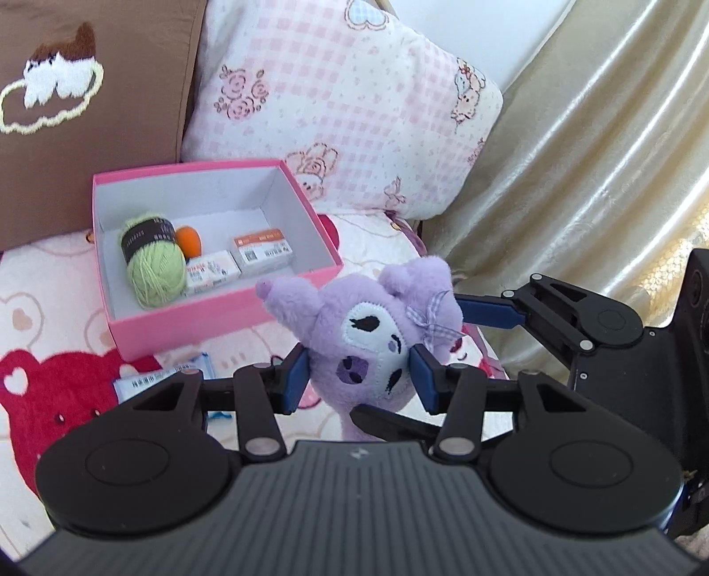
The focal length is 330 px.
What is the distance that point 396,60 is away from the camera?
442mm

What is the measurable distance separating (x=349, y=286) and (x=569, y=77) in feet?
2.920

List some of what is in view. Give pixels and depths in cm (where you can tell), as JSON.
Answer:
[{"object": "purple plush toy", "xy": [372, 337], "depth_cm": 14.7}, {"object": "blue-white packet", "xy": [158, 375]}, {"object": "open pink box", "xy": [213, 310], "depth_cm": 32.3}, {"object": "printed blanket", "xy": [53, 377]}, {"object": "cream curtain", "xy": [598, 177], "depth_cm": 60.9}]

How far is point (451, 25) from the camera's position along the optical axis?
0.584 metres

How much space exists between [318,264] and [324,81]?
0.267 meters

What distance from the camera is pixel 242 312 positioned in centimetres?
36.8

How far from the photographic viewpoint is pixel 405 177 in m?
0.654

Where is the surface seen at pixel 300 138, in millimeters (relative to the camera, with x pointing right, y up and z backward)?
(-86, 205, -470)

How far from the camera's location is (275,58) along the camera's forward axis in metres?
0.356

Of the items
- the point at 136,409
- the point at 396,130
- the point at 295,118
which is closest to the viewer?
the point at 136,409

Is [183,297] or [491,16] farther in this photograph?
[491,16]

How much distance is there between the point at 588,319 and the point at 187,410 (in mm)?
187

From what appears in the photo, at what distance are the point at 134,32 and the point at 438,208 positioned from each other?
733 millimetres

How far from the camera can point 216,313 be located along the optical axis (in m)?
0.331

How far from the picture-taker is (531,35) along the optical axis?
0.659m

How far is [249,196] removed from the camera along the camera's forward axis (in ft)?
1.663

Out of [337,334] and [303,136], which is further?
[303,136]

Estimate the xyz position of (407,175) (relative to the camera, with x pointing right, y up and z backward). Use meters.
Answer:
(0.103, 0.200, -0.655)
